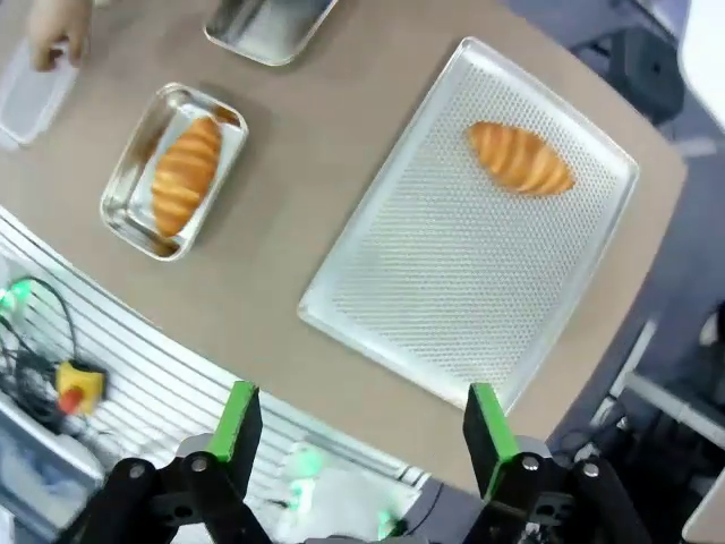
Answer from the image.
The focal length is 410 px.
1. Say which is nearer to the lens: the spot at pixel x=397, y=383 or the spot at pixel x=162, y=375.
Should be the spot at pixel x=397, y=383.
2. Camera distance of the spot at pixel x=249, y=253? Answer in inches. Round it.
The spot at pixel x=249, y=253 sits about 19 inches away.
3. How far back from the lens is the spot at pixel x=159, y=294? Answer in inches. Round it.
About 19 inches from the camera.
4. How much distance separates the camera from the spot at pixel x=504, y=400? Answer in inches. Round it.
That's 20 inches.
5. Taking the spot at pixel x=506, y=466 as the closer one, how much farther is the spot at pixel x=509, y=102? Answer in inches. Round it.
15 inches, approximately.
